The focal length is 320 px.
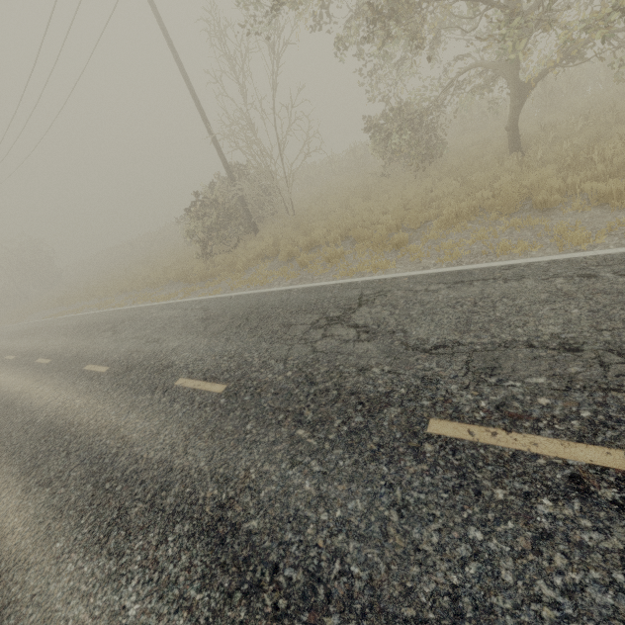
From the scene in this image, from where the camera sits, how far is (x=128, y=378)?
7.48 meters

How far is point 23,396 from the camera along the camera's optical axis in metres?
9.48

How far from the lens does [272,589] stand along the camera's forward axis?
2.71 meters

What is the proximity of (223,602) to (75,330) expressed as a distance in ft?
49.5

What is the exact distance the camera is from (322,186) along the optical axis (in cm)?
1992

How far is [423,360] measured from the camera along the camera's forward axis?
4185 millimetres

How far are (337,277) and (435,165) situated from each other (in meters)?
8.56

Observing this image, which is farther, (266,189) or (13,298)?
(13,298)

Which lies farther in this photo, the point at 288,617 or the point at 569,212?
the point at 569,212

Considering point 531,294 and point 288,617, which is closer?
point 288,617

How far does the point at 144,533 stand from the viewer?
3721mm

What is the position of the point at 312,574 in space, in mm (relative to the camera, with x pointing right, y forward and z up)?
(-4, 2682, -2208)

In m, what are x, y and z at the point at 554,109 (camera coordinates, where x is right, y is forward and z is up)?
(9.82, 12.79, 8.26)

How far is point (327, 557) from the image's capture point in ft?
8.96

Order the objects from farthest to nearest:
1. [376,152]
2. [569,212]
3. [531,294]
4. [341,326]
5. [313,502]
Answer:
[376,152], [569,212], [341,326], [531,294], [313,502]

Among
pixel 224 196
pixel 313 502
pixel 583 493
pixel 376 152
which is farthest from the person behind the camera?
pixel 224 196

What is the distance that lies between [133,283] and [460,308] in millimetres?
17500

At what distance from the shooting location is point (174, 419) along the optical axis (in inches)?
210

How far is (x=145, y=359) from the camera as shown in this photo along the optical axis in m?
8.02

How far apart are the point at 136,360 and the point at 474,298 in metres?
7.92

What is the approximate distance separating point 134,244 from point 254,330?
3341cm

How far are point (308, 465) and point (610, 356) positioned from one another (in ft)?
11.0

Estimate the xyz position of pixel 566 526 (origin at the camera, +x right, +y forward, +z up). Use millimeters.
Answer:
(1822, 2274, -1537)
